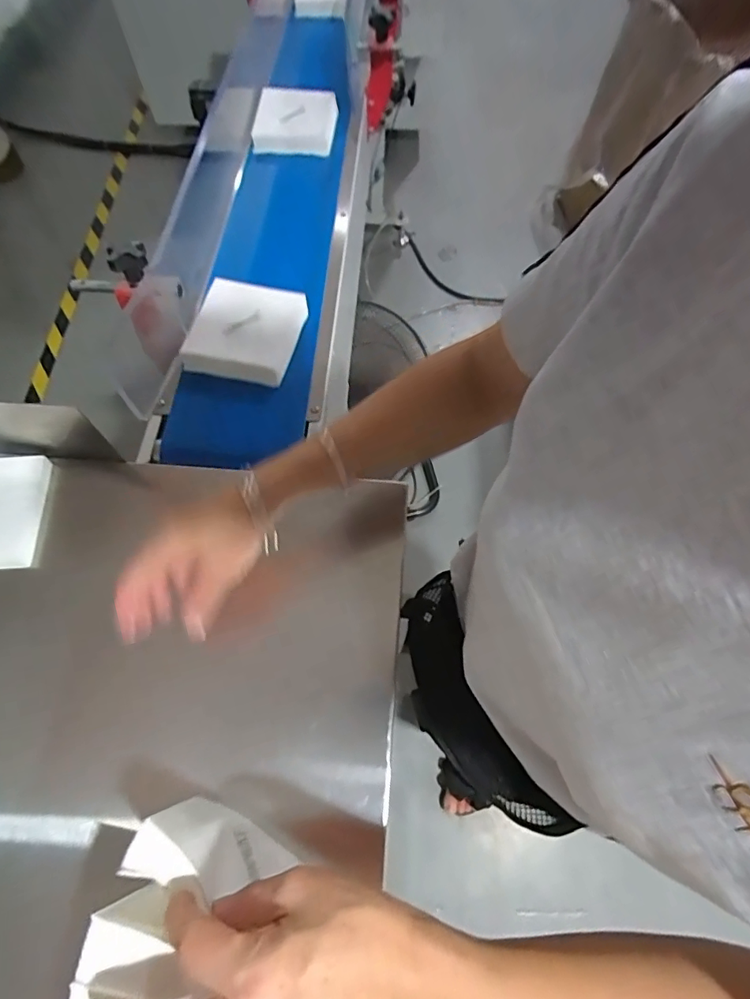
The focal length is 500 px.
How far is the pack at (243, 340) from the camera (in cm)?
59.4
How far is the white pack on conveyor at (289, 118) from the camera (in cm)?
76.8
